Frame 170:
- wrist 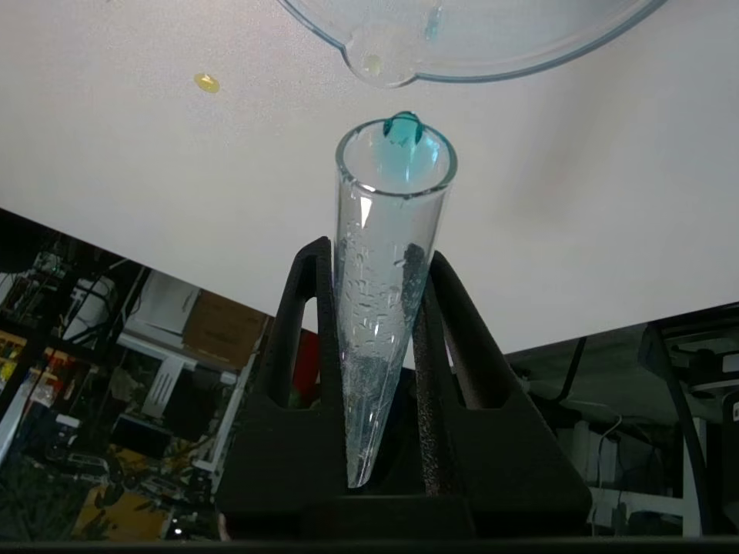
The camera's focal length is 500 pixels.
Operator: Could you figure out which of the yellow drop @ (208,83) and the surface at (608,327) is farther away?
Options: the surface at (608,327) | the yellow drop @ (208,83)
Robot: the surface at (608,327)
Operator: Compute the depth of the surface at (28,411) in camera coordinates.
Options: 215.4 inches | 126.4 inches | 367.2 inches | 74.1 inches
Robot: 74.1 inches
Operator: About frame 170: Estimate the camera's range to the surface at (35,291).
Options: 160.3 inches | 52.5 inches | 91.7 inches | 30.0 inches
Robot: 91.7 inches
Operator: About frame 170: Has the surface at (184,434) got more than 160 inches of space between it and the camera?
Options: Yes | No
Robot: No
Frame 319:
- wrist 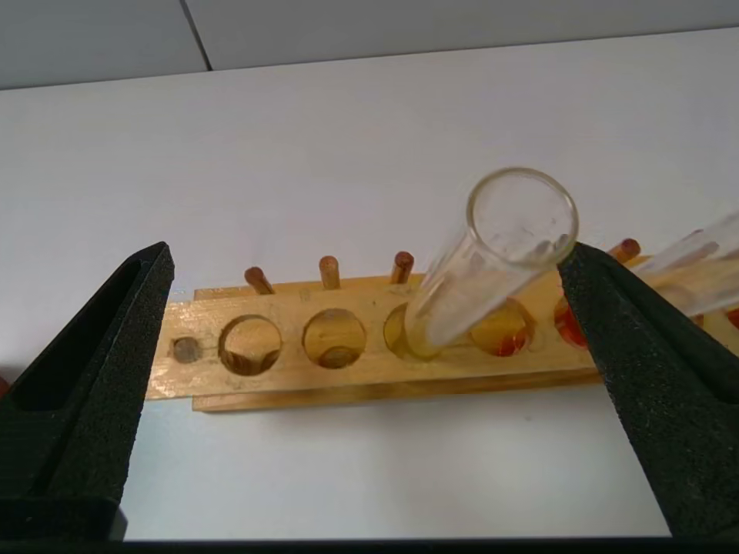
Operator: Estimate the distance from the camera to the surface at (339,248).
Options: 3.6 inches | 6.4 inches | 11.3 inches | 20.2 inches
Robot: 11.3 inches
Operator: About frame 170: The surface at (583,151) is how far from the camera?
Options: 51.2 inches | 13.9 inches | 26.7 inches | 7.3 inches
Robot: 7.3 inches
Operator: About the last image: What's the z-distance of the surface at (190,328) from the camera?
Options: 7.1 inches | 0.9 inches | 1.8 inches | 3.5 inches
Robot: 7.1 inches
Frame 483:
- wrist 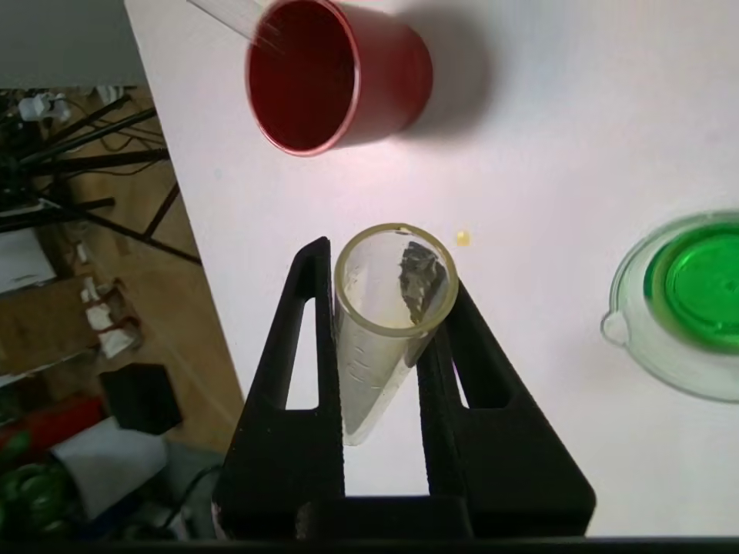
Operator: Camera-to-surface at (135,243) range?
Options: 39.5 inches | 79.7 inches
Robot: 79.7 inches
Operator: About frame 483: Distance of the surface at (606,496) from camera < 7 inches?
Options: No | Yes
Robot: No
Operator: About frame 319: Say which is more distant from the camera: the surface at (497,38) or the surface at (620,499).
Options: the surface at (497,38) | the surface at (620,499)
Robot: the surface at (497,38)
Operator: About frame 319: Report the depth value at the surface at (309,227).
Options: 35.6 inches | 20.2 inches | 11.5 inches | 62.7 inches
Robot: 11.5 inches
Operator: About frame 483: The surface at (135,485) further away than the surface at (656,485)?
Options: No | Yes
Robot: Yes
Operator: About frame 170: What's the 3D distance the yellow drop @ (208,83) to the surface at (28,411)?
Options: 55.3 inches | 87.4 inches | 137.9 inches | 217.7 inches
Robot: 87.4 inches
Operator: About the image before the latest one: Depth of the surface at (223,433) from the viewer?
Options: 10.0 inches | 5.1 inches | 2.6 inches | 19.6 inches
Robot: 10.0 inches
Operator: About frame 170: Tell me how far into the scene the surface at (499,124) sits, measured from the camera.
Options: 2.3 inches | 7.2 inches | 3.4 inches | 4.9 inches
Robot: 7.2 inches
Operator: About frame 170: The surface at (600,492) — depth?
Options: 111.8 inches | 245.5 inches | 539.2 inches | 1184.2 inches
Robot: 111.8 inches
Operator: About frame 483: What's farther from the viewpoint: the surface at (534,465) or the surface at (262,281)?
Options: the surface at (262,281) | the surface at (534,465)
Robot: the surface at (262,281)
